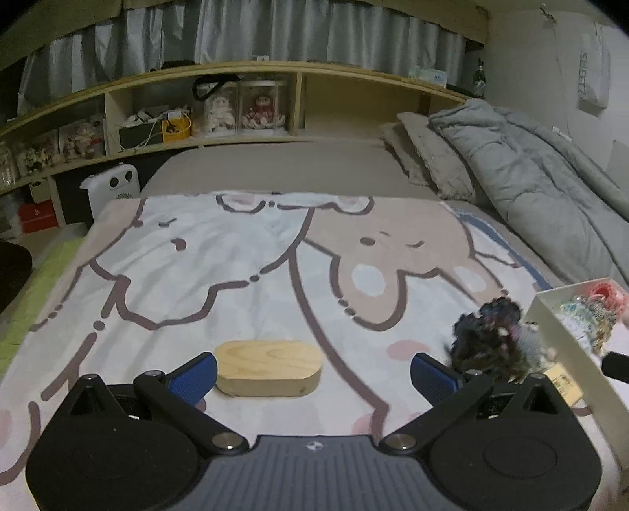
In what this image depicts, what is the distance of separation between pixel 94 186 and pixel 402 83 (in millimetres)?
1131

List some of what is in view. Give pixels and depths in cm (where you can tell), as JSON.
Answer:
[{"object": "cartoon-print blanket", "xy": [244, 252], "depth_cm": 38.5}, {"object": "grey crocheted toy", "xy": [529, 344], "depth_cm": 24.1}, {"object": "yellow card tag", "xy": [566, 387]}, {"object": "pale wooden oval block", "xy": [268, 372], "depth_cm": 21.7}]

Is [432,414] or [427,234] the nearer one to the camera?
[432,414]

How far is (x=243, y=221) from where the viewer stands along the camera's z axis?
0.451 meters

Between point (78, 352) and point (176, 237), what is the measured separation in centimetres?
22.9

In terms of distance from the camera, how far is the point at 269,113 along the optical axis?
37.16 inches

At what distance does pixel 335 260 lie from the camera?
38.9 cm

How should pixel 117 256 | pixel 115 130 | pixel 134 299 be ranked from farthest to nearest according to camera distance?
pixel 115 130, pixel 117 256, pixel 134 299

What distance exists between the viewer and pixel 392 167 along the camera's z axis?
0.874 metres

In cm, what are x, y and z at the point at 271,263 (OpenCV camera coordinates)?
(-5.3, -2.8, 36.9)

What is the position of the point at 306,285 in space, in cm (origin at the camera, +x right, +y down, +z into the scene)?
(-0.8, -0.1, 34.2)

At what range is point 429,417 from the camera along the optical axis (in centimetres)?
6.7

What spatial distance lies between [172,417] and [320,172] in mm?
740

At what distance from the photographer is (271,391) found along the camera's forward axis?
218mm

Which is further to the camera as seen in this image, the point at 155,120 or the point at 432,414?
the point at 155,120

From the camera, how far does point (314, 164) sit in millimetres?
778

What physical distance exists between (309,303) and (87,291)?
0.888 ft

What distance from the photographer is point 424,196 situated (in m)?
0.715
